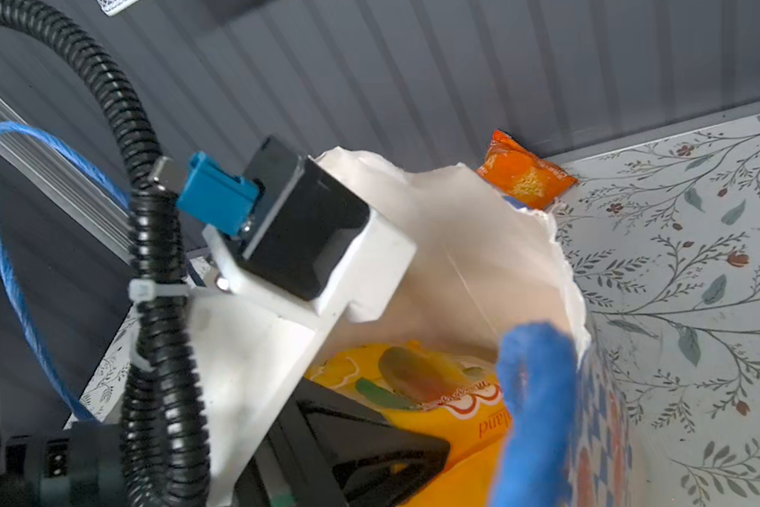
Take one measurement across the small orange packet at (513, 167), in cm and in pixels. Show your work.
True size ≈ 9.7 cm
Endpoints: (487, 151), (557, 196)
Size in pixels = √((557 − 487)² + (196 − 151)²) = 83 px
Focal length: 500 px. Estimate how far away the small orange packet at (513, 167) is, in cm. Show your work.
Distance from the camera = focal length × true size / size in pixels = 500 × 9.7 / 83 = 58.4 cm
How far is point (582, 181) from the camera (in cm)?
57.0
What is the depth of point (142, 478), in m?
0.129
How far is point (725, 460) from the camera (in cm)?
35.3
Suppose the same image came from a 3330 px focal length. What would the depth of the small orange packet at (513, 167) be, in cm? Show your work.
Distance from the camera = focal length × true size / size in pixels = 3330 × 9.7 / 83 = 389.2 cm
